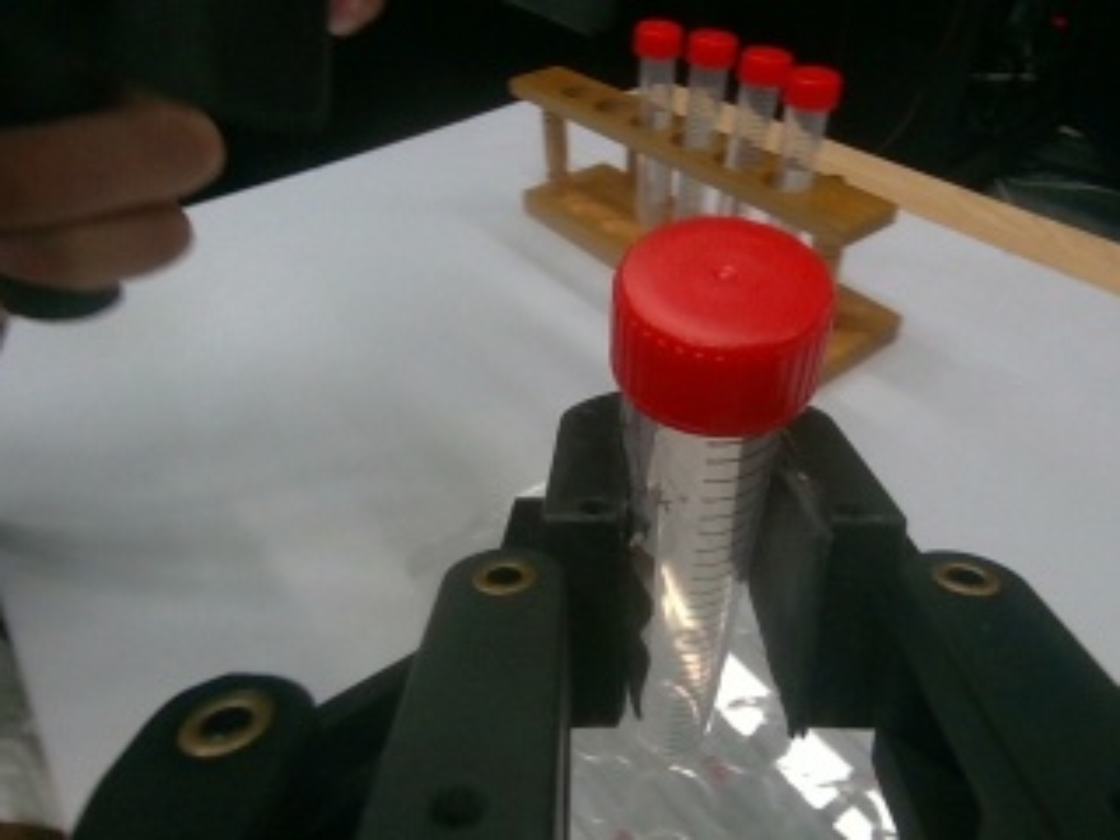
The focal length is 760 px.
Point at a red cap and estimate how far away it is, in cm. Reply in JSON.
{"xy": [722, 306], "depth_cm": 5.7}
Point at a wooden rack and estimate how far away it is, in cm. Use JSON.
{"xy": [582, 201], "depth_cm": 47.7}
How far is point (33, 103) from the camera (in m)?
0.160
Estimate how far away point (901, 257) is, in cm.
44.4
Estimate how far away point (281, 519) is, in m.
0.308
